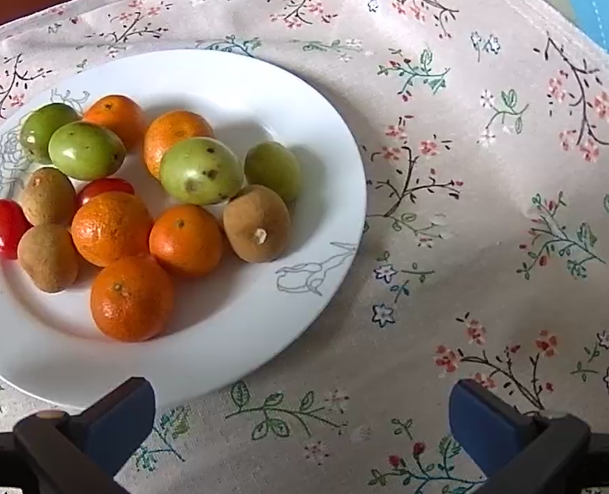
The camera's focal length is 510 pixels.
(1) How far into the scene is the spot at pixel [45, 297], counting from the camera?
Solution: 8.1 inches
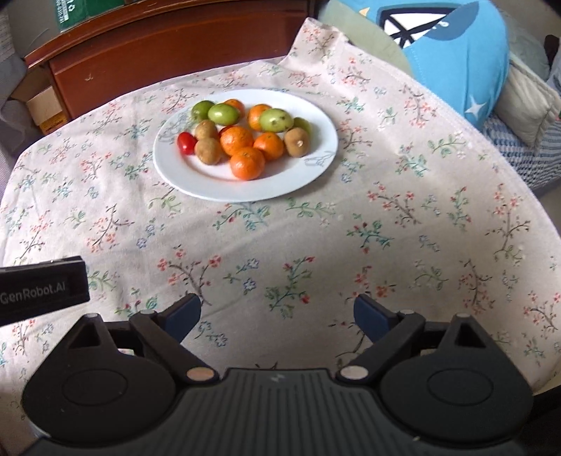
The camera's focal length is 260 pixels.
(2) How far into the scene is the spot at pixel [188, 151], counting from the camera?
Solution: 10.0 inches
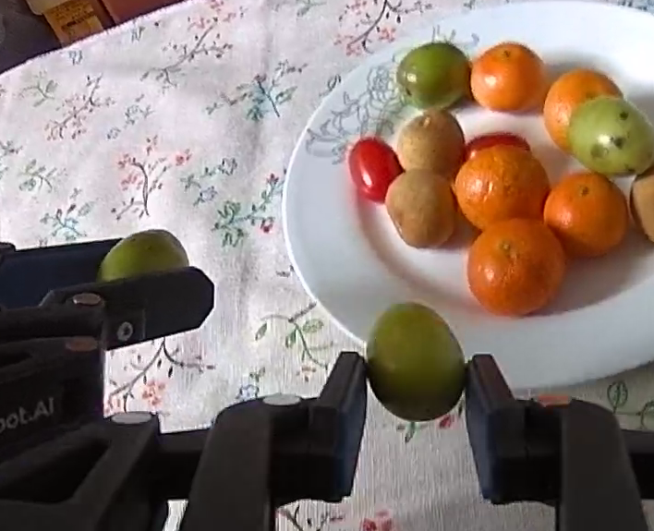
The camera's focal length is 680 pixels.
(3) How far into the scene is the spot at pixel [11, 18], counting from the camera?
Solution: 23.4 inches
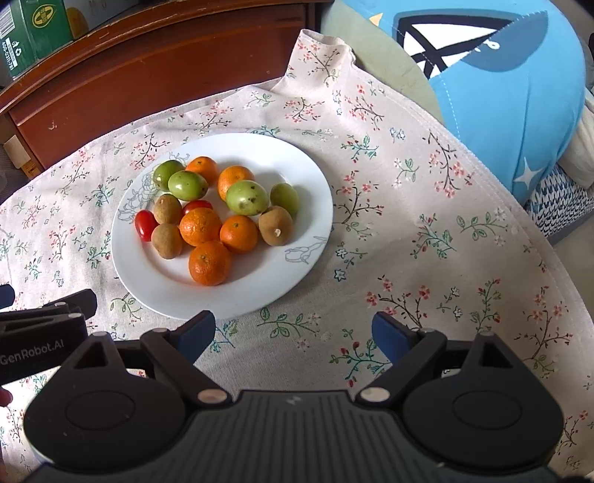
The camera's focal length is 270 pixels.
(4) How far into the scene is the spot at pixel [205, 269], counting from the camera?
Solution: 7.4 inches
